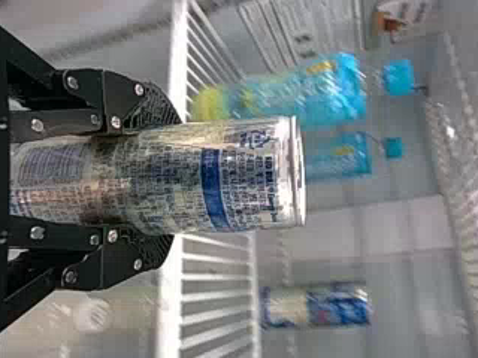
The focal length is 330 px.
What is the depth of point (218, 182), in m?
0.14
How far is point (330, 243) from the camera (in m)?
0.55
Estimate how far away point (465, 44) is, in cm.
34.4
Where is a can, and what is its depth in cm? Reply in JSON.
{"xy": [200, 176], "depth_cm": 14.2}
